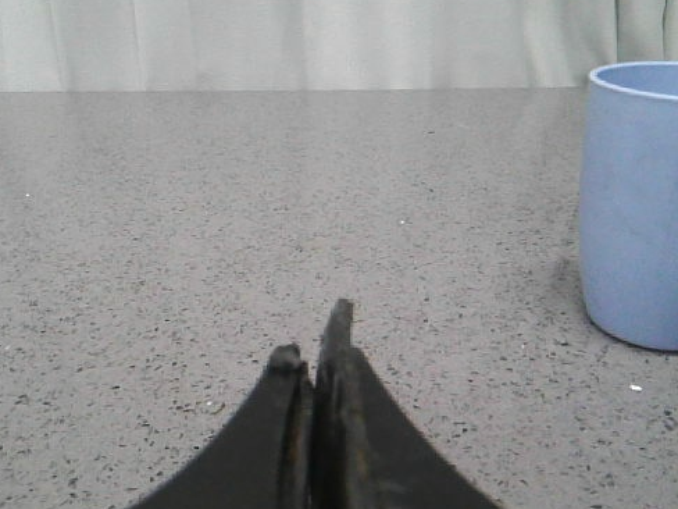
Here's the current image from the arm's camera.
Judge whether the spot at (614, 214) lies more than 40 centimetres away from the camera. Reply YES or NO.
NO
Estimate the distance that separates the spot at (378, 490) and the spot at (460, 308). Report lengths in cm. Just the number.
25.0
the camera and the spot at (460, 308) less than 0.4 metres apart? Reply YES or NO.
YES
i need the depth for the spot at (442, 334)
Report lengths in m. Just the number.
0.297
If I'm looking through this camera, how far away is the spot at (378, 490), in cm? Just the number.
7.3
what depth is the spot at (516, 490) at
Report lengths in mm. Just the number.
214
